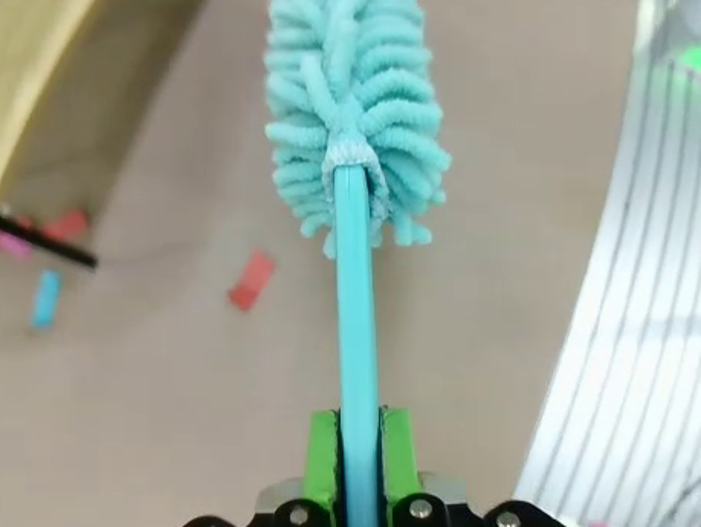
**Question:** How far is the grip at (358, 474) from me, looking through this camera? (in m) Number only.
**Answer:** 0.127

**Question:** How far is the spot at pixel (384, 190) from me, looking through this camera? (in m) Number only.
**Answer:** 0.163

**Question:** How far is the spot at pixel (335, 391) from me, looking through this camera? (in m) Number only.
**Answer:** 0.422

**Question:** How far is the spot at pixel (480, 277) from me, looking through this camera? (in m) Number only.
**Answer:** 0.437

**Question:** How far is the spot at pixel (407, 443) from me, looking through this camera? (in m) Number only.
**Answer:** 0.127

